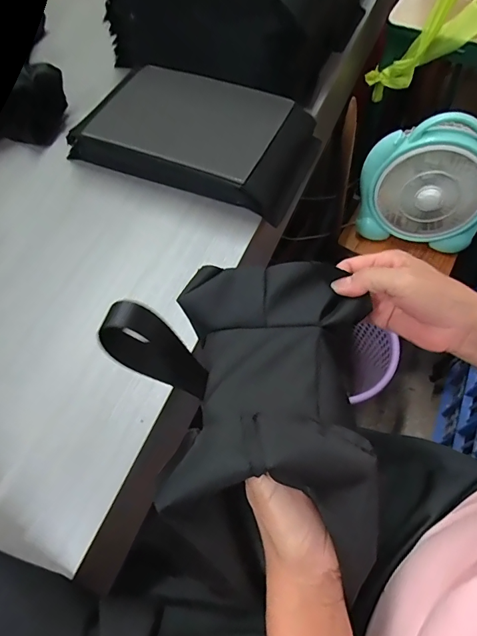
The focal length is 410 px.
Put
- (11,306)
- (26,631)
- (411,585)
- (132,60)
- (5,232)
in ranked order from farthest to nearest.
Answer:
1. (132,60)
2. (5,232)
3. (11,306)
4. (411,585)
5. (26,631)

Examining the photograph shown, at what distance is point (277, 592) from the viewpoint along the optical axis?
0.250m

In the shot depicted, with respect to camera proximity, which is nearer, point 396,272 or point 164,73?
point 396,272

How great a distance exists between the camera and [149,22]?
0.549 meters

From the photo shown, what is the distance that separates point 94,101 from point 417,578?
2.504 ft

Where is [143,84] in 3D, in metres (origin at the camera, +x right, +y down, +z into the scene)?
(-0.120, -0.295, 0.522)

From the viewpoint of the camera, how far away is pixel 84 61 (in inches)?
26.24

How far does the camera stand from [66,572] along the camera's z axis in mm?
324

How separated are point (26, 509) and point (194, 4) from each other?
56.9 centimetres

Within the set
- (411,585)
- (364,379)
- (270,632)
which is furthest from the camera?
(364,379)

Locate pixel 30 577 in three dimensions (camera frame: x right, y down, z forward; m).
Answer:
(-0.156, 0.194, 0.310)

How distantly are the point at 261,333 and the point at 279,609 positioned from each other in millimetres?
183

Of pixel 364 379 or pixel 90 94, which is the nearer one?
pixel 90 94

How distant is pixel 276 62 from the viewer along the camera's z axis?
1.679ft

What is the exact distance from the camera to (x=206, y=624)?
15.86 inches

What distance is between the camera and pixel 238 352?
323 millimetres

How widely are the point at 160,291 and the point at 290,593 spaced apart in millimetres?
321

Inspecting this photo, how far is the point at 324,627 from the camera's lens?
0.245 metres

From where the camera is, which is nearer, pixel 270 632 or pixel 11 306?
pixel 270 632

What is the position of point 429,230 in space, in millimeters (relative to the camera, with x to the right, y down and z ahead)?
(373, -171, 809)

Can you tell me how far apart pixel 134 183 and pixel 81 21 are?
0.325 meters

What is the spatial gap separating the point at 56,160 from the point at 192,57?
23.2cm

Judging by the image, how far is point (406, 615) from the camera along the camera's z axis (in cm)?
31.7
